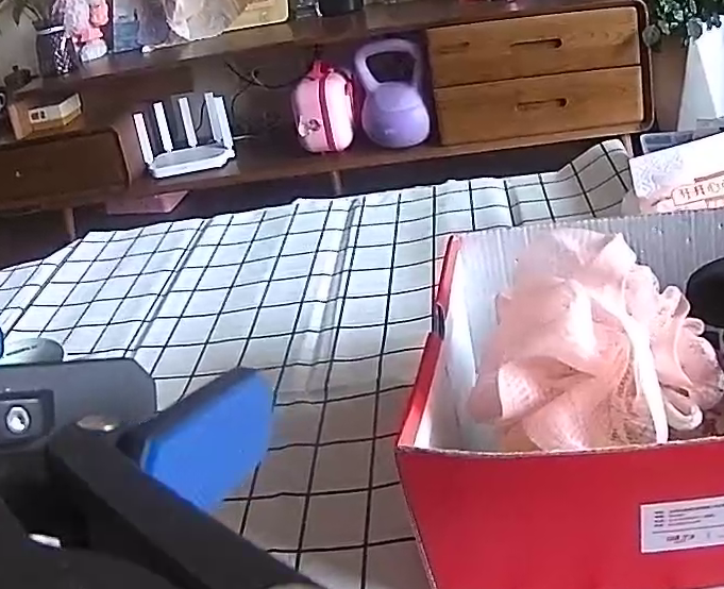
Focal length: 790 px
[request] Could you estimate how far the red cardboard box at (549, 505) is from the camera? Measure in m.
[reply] about 0.31 metres
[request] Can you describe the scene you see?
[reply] A table covered with a white cloth with dark grid lines fills much of the view, and an open red box holding a ruffled pink mesh bath puff sits on the right. Behind the table is a wooden cabinet with drawers and a shelf holding various household items. Part of a black gripper with a blue tip is visible at the lower left.
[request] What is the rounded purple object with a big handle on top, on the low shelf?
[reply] It is a kettlebell.
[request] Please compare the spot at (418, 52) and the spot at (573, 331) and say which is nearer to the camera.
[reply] the spot at (573, 331)
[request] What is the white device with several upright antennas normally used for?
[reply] Providing a Wi-Fi internet connection
